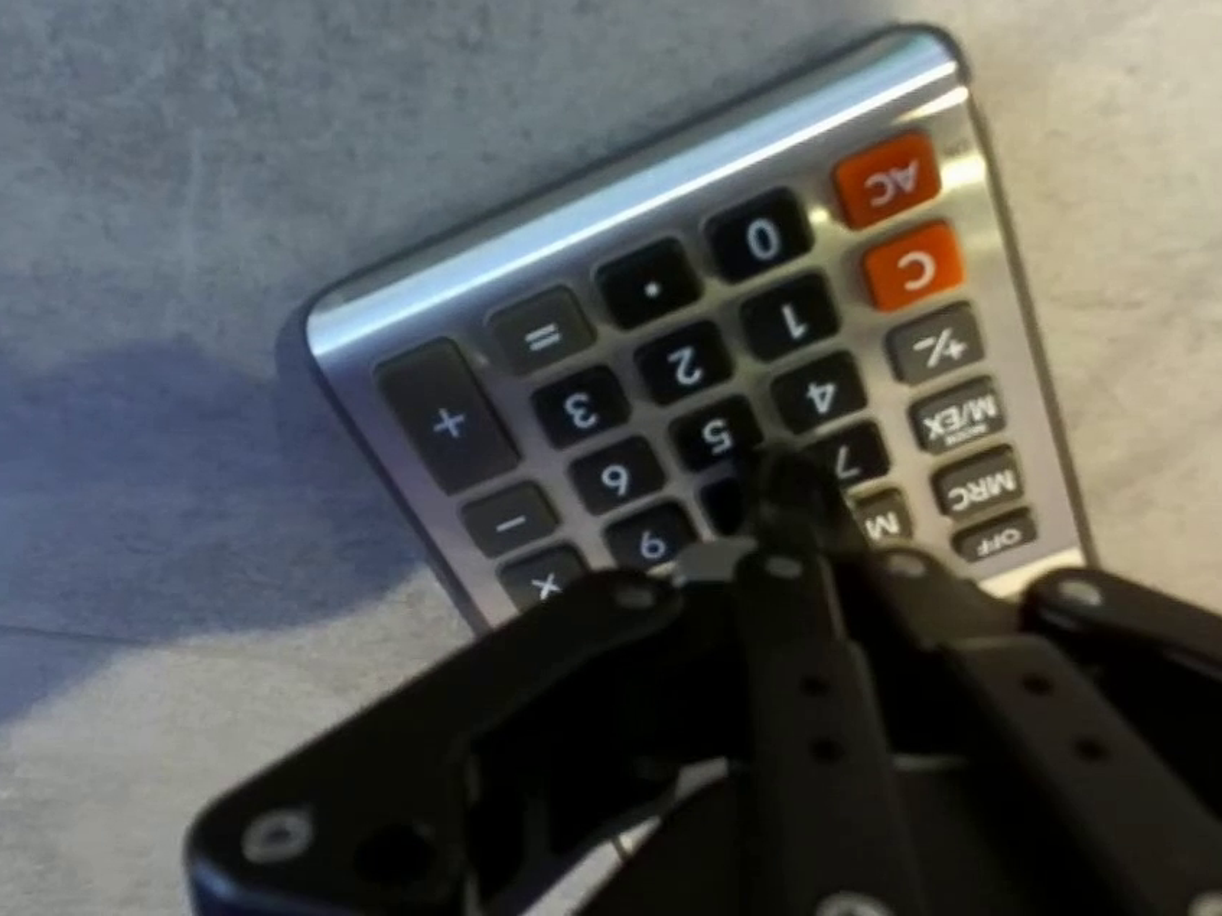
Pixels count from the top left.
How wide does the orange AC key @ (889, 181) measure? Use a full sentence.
The orange AC key @ (889, 181) is approximately 0.014 metres in width.
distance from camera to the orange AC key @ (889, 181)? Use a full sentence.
The depth at the orange AC key @ (889, 181) is 0.147 metres.
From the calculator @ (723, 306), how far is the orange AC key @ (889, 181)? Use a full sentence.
distance from the calculator @ (723, 306) to the orange AC key @ (889, 181) is roughly 0.029 metres
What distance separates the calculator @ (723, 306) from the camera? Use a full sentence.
The calculator @ (723, 306) lies at roughly 0.155 metres from the camera.
